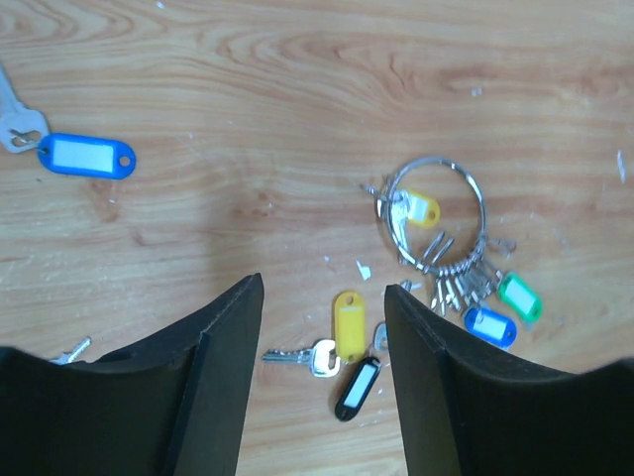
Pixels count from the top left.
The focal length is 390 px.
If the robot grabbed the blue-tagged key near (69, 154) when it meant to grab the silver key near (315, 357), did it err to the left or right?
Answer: Left.
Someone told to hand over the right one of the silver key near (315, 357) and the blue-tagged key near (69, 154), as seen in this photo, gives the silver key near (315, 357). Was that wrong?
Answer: No.
